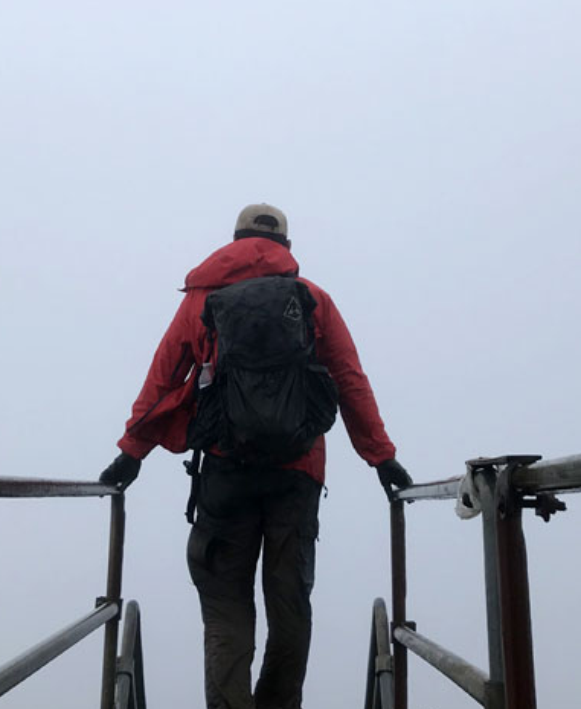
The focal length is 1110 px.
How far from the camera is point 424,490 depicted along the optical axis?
3132 mm

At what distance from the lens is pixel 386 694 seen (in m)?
4.19

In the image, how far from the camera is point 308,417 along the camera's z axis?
11.6 feet

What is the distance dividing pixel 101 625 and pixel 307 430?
3.57 ft

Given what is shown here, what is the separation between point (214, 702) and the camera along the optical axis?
11.9ft

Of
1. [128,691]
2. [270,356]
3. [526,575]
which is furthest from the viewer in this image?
[128,691]

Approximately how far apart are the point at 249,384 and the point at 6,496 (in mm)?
1205

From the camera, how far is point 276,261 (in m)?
3.65

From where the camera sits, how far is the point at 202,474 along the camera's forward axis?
368 centimetres

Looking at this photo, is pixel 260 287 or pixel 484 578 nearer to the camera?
pixel 484 578

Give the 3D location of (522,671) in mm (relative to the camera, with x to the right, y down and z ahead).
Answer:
(398, 544, 1941)

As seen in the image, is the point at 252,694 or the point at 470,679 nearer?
the point at 470,679

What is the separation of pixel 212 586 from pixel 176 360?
75cm

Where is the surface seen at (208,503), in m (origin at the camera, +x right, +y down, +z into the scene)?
(-0.27, 0.48, 3.64)

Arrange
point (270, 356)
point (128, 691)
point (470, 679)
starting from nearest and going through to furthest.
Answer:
point (470, 679) < point (270, 356) < point (128, 691)

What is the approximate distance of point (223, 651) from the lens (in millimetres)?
3645

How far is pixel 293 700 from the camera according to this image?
12.5 ft

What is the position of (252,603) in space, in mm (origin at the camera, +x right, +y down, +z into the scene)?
(-128, 837, 3811)

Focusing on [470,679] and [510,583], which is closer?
[510,583]

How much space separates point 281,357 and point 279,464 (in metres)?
0.36

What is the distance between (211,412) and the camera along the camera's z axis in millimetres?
3547

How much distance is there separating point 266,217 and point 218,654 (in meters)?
1.47

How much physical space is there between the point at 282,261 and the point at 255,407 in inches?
21.3
